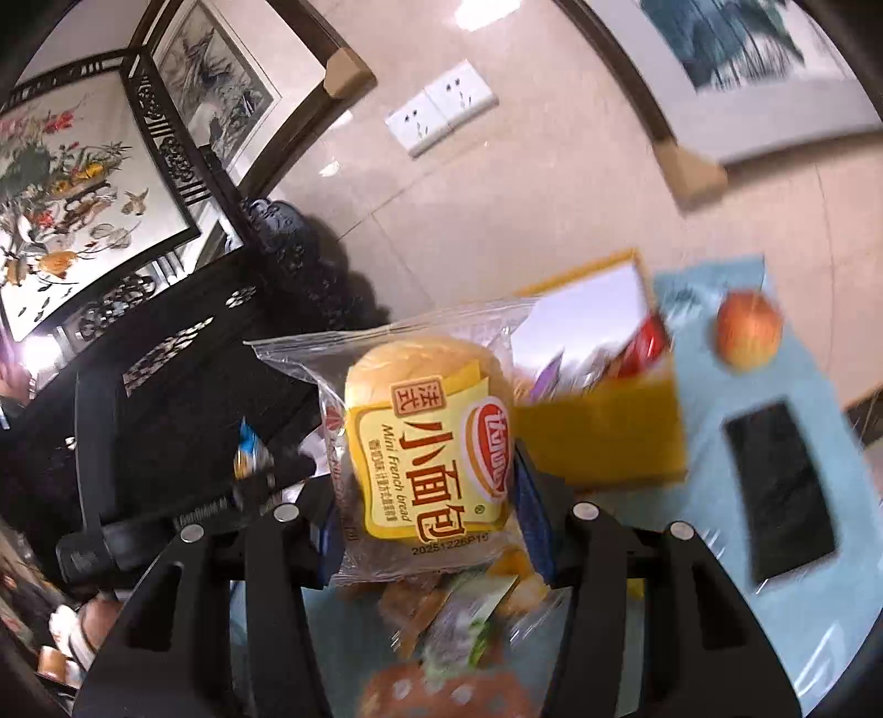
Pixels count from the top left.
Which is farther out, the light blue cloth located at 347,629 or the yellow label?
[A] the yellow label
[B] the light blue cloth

[B] the light blue cloth

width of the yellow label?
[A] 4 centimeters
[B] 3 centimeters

[A] 4 centimeters

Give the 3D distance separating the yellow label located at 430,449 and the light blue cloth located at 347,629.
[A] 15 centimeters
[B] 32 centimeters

[B] 32 centimeters

